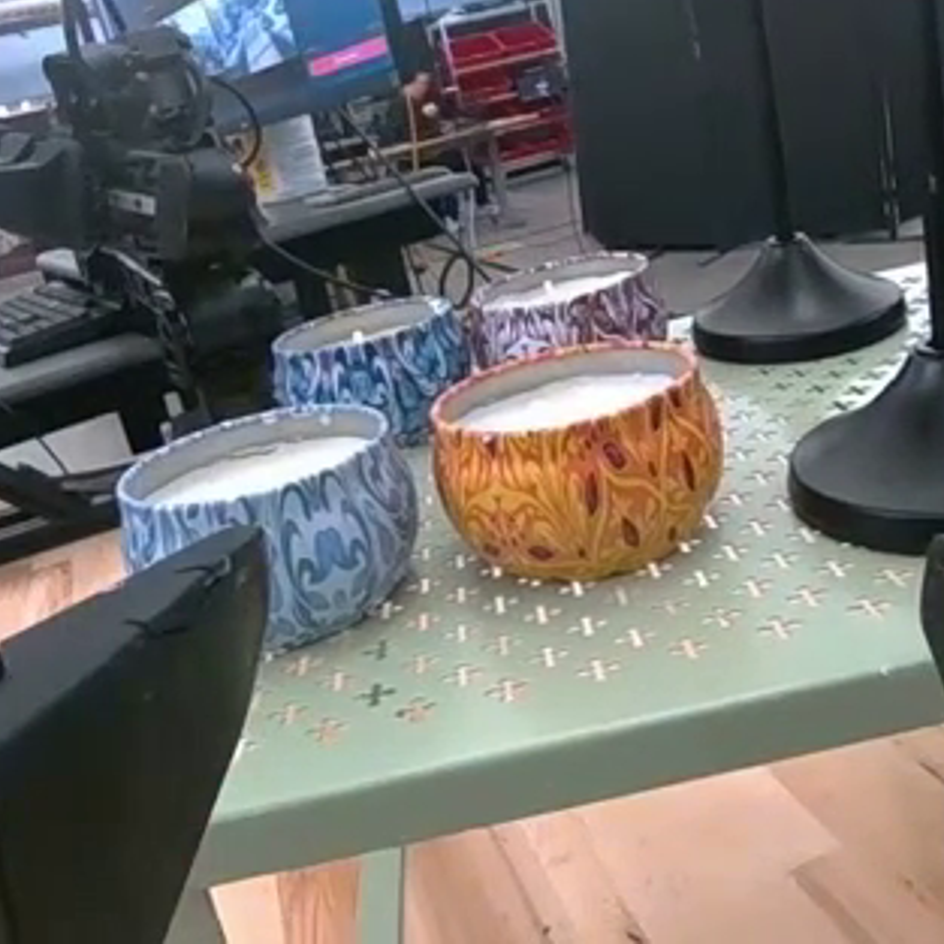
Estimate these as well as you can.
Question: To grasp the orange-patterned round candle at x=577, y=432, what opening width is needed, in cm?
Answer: 5.9 cm

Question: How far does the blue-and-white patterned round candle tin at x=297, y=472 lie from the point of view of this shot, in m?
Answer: 0.202 m

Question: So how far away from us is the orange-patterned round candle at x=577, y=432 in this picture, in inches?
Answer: 7.2 in

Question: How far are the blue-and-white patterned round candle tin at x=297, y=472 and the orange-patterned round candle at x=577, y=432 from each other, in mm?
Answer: 61 mm

